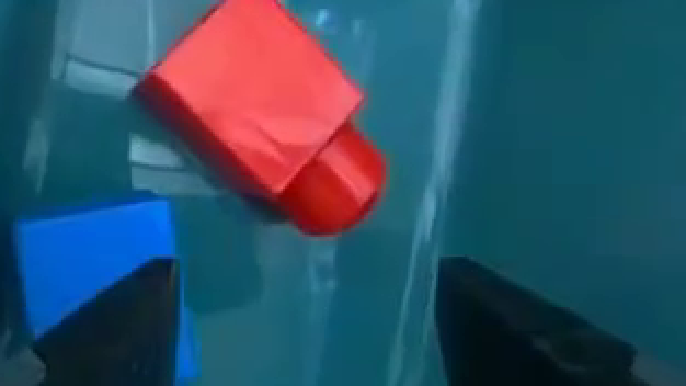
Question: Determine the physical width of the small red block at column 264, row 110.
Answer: 3.8 cm

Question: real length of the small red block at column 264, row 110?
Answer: 5.7 cm

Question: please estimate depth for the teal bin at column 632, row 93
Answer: 15.3 cm

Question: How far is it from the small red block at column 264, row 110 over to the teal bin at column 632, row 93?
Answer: 8.0 cm

